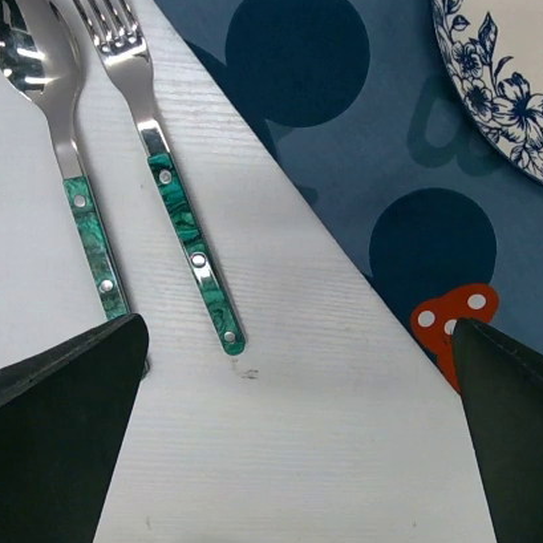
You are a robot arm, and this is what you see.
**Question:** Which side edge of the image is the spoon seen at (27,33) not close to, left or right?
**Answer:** right

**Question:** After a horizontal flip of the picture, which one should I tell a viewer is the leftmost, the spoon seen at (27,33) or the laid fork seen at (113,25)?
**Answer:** the laid fork

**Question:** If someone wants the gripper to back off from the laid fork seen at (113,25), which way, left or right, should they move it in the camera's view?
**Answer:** right

